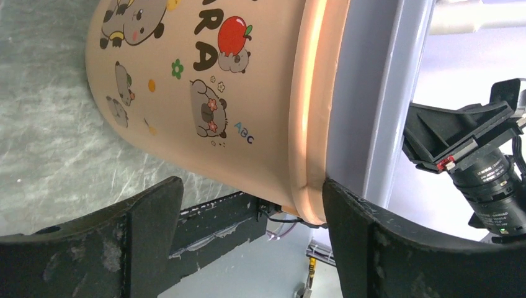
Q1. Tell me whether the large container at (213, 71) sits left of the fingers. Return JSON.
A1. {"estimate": true}

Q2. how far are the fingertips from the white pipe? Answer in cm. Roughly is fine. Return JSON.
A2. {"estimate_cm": 31}

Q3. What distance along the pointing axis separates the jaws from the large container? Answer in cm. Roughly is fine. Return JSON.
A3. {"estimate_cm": 5}

